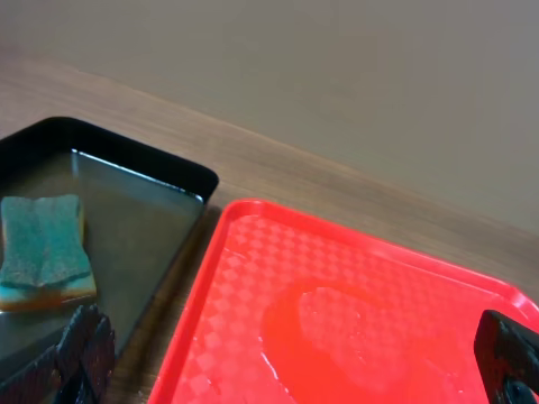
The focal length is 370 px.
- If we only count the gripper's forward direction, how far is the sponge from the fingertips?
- approx. 5.7 inches
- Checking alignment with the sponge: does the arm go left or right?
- left
